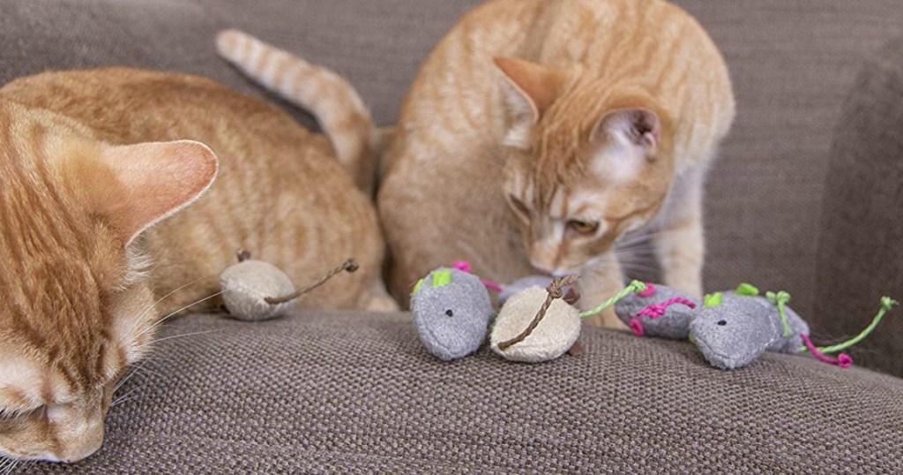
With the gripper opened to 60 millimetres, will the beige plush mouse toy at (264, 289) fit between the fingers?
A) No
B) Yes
B)
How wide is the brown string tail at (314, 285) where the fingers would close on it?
3 millimetres.
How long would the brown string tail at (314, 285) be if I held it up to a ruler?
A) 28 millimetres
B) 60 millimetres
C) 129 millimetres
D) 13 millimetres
B)
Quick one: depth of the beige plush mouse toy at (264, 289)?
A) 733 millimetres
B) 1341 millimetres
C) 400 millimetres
A)
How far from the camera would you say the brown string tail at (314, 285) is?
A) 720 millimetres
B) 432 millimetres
A)
